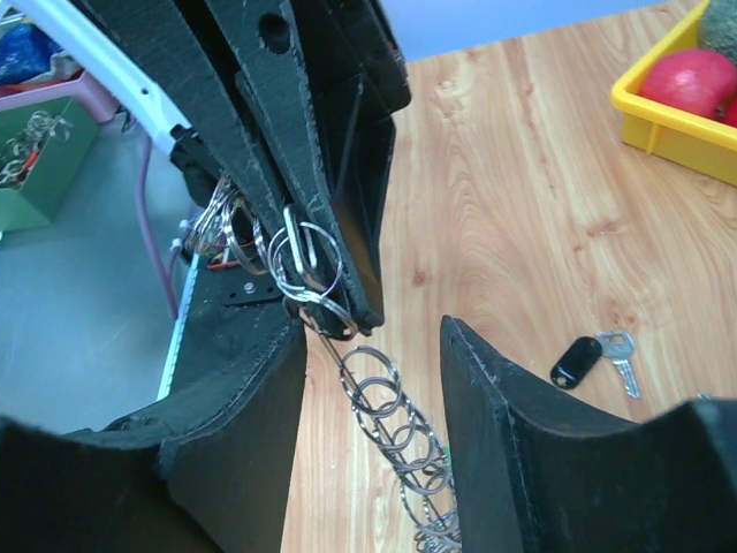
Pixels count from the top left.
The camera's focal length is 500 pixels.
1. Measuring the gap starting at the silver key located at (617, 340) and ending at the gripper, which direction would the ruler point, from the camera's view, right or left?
left
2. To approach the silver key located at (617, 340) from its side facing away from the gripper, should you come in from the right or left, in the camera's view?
right
